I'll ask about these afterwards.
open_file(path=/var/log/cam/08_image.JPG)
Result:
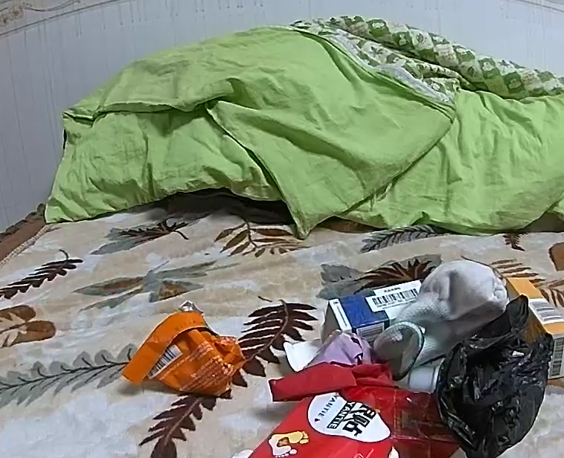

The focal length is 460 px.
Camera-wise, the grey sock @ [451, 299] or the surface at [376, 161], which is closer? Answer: the grey sock @ [451, 299]
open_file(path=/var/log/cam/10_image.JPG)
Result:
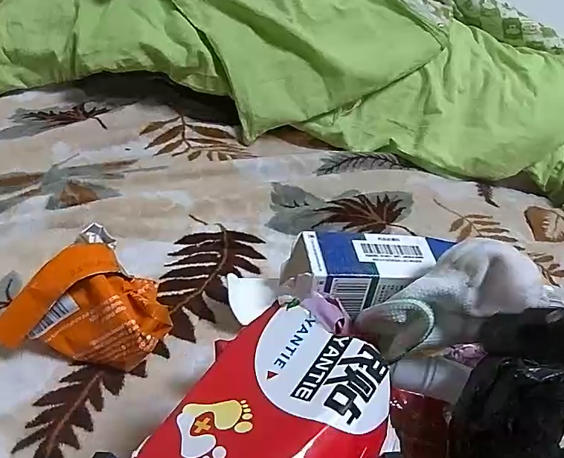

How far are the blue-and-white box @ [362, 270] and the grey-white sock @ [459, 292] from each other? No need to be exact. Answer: 54 mm
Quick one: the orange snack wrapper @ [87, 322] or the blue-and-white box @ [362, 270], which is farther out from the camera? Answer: the blue-and-white box
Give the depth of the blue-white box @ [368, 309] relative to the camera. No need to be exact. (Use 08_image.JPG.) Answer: 327 mm
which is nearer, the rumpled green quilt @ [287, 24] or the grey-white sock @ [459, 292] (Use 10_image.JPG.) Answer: the grey-white sock
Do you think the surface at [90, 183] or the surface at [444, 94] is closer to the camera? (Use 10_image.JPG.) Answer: the surface at [90, 183]
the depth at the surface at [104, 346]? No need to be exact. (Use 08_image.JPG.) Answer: 366 mm
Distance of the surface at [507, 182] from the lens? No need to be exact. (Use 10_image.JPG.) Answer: 669 mm
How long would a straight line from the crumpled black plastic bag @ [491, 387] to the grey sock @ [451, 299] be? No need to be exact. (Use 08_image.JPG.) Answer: 70 mm
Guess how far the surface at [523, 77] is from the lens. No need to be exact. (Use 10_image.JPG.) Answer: 627 mm
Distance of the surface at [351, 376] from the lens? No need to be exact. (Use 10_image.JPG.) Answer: 115 mm
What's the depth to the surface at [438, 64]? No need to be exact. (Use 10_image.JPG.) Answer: 625 mm
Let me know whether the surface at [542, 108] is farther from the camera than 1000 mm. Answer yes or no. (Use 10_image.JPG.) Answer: no
